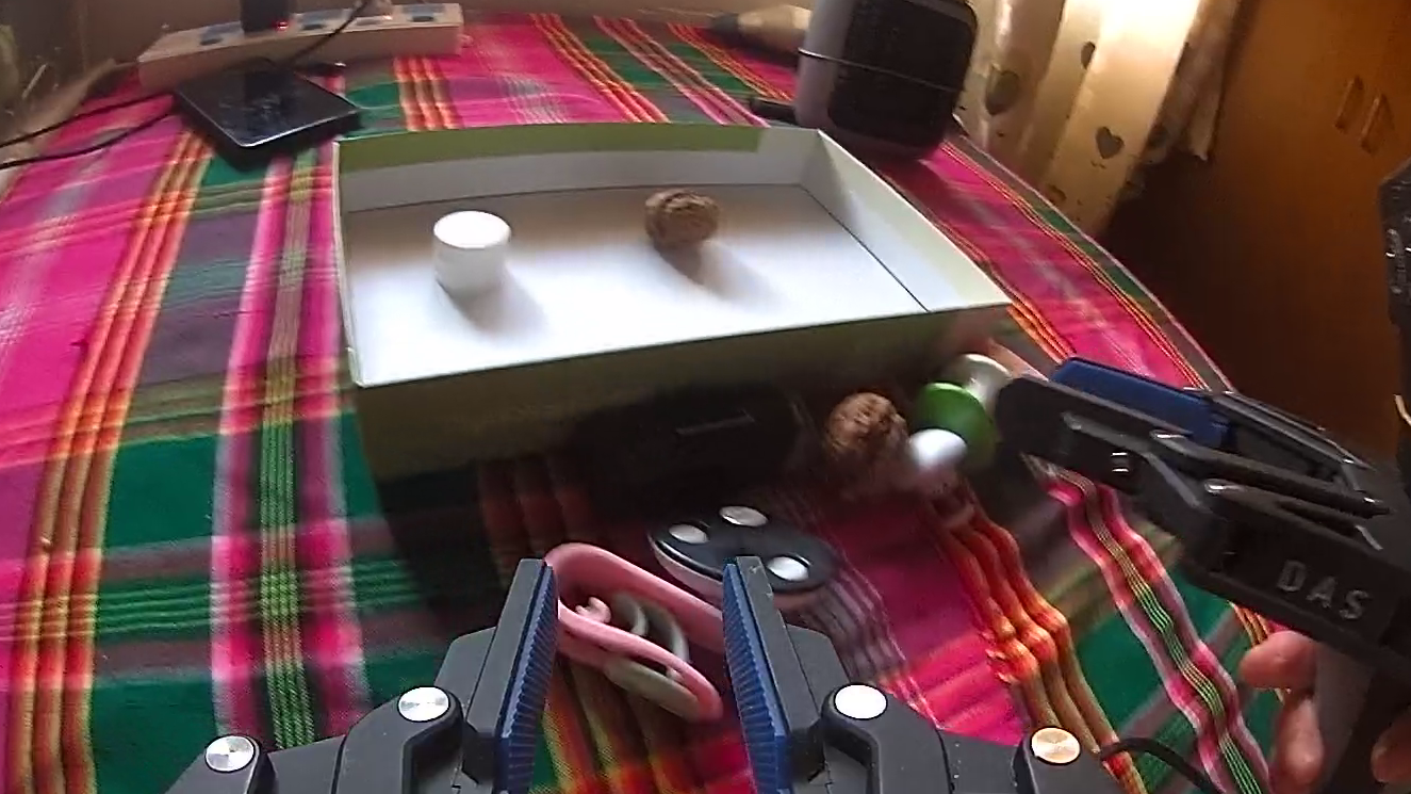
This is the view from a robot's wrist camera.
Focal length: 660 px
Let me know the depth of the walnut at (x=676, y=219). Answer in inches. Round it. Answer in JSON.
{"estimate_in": 10}
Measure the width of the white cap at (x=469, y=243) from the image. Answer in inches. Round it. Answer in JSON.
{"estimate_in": 1}
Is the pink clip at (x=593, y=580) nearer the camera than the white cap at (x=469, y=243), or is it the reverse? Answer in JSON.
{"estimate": "pink clip"}
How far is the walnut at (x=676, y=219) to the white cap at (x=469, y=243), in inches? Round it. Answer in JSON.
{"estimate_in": 3}
